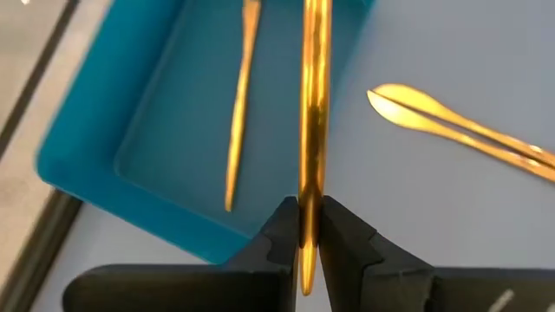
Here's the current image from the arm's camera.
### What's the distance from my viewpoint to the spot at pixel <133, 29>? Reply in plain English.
It's 22.6 cm away.

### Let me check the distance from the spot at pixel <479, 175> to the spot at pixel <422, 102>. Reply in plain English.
Roughly 7.1 cm in a straight line.

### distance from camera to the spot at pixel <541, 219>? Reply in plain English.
Close to 20.5 cm.

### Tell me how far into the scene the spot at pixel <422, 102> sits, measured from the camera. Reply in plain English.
Depth: 22.9 cm.

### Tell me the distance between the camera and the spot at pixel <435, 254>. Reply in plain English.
That's 21.3 cm.

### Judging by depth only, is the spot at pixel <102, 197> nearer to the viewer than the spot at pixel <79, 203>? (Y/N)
Y

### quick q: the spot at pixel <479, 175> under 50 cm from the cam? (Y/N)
Y

